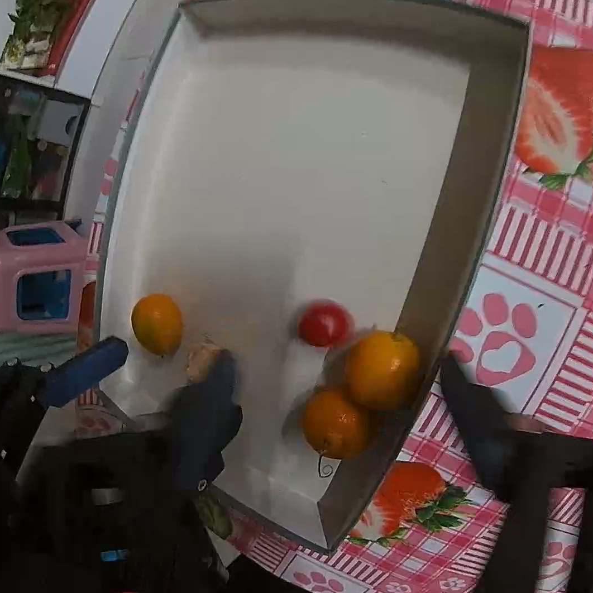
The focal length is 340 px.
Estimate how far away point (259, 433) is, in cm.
19.4
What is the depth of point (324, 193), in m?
0.173
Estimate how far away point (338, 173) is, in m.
0.170
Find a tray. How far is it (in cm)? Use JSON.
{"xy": [319, 143], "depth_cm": 17.2}
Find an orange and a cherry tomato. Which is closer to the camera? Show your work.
Orange: at (383, 362), depth ≈ 13.7 cm
Cherry tomato: at (325, 322), depth ≈ 16.0 cm
Compare the depths: 13.7 < 16.0
Closer to the camera: orange
